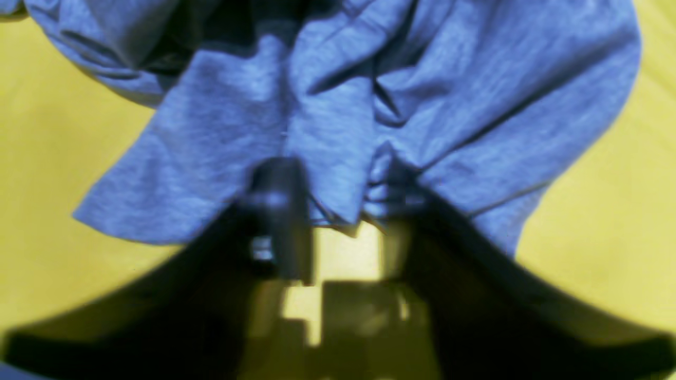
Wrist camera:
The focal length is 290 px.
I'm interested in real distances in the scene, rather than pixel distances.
What is the distance between the point at (560, 155) and the point at (356, 91), measured point to point?
About 0.084 m.

Range to the point at (148, 248)?
About 0.130 m.

Need the camera-distance difference: the point at (560, 186) minus the point at (347, 338).
About 0.021 m.

Please verify whether the lens is less than 0.2 m from the point at (356, 91).
Yep.

Which lies at the greater depth: the point at (576, 250) or the point at (560, 155)?
The point at (576, 250).

In three-dimensional space, how far apart are the point at (660, 315) and the point at (576, 250)?
About 0.047 m.

